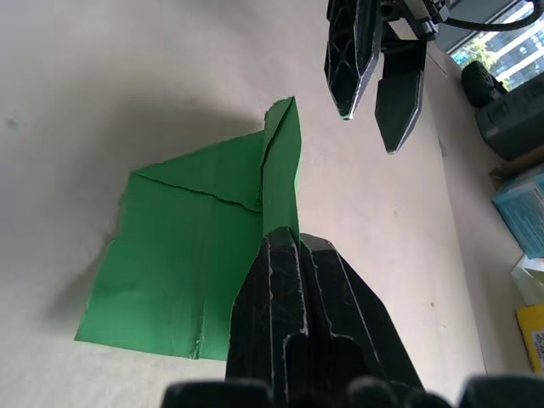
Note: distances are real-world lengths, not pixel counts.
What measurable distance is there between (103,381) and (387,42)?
0.686 feet

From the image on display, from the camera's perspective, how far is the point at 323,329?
6.0cm

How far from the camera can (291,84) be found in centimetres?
26.5

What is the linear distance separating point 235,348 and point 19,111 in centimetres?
13.3

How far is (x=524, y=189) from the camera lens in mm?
377

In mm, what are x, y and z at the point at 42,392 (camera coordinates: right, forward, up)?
(-70, 99, -58)

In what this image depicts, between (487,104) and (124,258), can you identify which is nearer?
(124,258)

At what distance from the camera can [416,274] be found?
26.1cm

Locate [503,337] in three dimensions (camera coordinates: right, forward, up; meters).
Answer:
(0.209, 0.298, -0.123)

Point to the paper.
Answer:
[186, 256]

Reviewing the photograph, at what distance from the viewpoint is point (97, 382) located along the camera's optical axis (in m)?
0.108

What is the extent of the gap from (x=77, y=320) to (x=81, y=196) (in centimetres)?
4.8

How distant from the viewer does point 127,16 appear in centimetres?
18.8

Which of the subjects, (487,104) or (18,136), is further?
(487,104)

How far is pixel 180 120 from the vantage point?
182mm

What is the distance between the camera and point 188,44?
21.2 cm

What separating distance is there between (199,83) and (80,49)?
0.066m
